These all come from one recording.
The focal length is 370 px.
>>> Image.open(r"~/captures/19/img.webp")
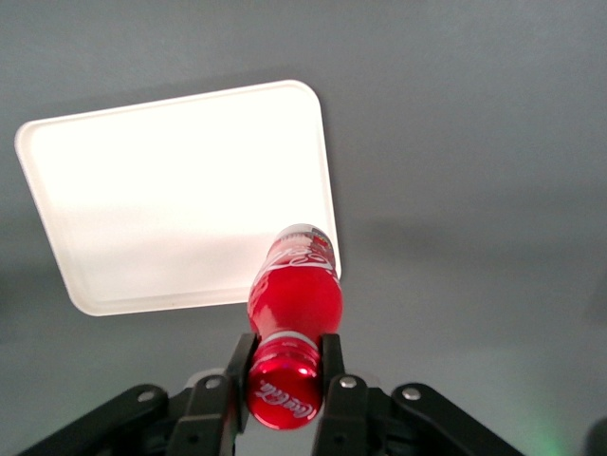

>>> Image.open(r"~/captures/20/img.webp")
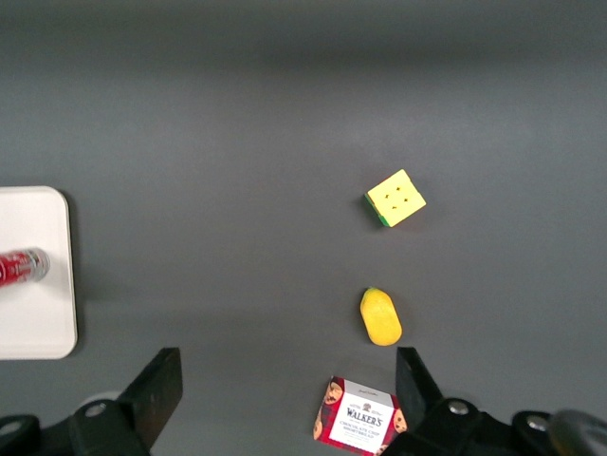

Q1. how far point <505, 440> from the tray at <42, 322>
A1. about 677 millimetres

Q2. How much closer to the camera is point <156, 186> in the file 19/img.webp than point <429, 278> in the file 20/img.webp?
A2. 86 millimetres

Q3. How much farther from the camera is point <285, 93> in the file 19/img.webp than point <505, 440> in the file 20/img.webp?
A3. 331 millimetres

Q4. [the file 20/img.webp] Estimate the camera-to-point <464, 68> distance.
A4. about 524 millimetres

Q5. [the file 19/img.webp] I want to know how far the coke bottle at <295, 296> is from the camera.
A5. about 178 millimetres

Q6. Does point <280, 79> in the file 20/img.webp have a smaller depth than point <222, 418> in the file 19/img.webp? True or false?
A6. false

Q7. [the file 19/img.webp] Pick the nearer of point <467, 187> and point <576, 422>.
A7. point <467, 187>

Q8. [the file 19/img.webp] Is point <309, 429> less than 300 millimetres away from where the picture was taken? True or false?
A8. false

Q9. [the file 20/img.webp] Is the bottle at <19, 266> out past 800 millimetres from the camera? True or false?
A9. false

